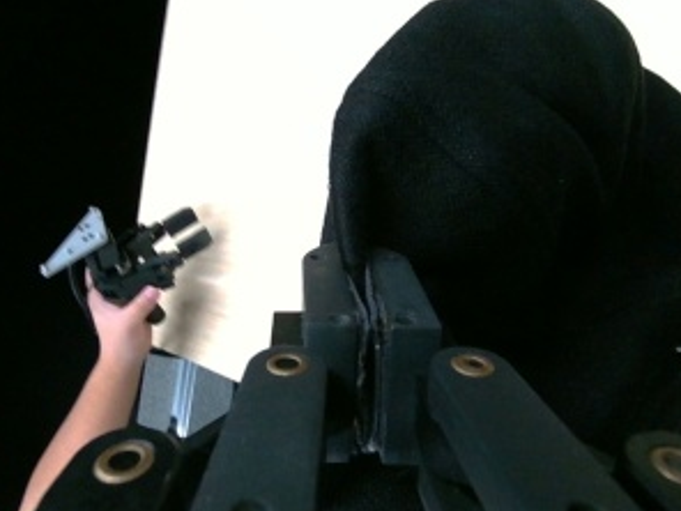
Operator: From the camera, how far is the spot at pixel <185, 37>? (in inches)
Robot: 27.7 inches
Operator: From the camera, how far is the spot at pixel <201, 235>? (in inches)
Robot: 22.0 inches
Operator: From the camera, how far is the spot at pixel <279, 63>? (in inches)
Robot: 22.5 inches
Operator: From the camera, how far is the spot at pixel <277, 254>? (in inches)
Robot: 21.8 inches
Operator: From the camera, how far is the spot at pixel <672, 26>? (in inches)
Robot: 13.2 inches
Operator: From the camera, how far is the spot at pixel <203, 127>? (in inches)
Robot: 26.0 inches
